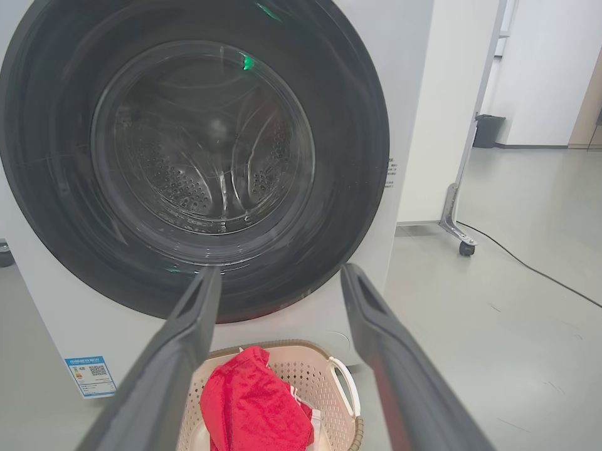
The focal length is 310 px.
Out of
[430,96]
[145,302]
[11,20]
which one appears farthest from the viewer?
[430,96]

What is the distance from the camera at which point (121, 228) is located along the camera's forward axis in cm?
43.0

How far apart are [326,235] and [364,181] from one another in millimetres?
94

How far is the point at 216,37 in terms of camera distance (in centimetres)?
37.0

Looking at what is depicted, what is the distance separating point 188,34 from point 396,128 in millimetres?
296

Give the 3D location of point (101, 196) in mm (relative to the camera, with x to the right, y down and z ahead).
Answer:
(-282, -41, 413)

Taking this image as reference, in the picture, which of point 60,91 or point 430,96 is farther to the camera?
point 430,96

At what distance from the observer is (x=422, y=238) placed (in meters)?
1.373

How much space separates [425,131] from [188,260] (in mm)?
994

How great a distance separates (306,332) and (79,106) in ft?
1.708

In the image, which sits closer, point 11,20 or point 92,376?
point 11,20

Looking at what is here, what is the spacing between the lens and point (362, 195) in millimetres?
442

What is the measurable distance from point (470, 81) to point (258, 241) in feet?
3.353

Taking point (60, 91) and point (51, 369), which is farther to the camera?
point (51, 369)

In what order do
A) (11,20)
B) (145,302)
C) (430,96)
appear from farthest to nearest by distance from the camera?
(430,96), (145,302), (11,20)

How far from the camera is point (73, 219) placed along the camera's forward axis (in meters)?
0.390

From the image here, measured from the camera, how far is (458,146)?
118.2 cm

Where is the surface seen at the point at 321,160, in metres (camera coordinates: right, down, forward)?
(0.029, -0.092, 0.447)

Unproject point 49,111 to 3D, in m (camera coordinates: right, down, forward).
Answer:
(-0.303, -0.139, 0.344)

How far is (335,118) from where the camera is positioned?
0.415m

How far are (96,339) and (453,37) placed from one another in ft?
4.168

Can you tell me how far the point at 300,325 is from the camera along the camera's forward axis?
58.5 cm

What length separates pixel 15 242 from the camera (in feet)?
1.332
